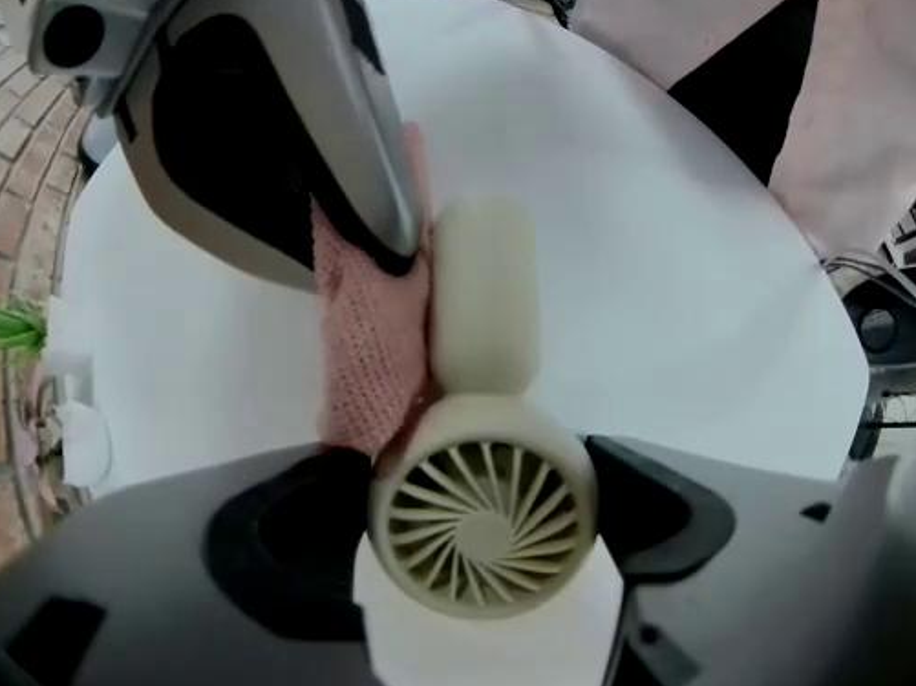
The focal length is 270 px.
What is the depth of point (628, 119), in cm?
15.0
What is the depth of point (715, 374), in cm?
11.4
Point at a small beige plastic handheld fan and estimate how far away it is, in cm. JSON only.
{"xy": [483, 518], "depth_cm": 5.6}
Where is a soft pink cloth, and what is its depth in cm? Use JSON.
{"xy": [373, 313], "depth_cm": 6.8}
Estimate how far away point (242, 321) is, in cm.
11.7
